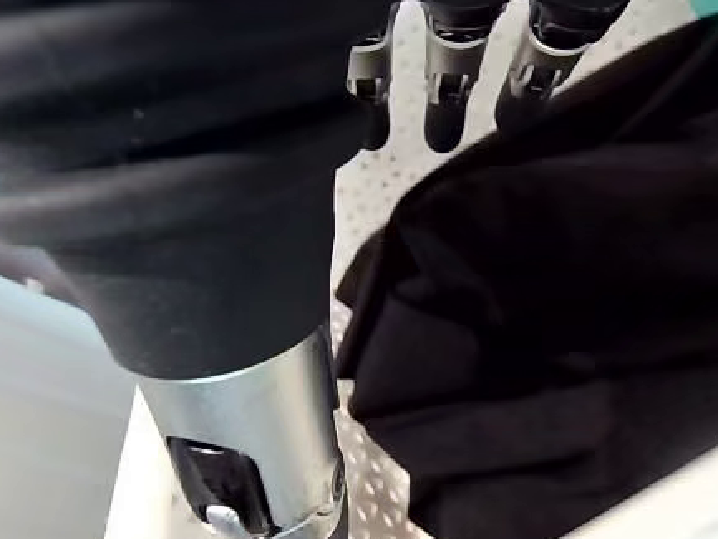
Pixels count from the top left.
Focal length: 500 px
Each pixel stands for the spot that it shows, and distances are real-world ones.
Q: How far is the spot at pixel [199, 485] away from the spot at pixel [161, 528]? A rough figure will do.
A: 10 cm.
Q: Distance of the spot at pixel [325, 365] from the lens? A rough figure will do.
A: 8 cm.
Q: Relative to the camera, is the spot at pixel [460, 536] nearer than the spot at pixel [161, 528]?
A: No.
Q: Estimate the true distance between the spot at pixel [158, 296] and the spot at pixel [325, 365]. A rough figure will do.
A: 3 cm.
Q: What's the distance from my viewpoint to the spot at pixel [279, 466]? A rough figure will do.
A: 8 cm.
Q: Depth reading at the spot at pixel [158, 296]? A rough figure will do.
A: 6 cm.
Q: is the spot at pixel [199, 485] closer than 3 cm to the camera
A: No.
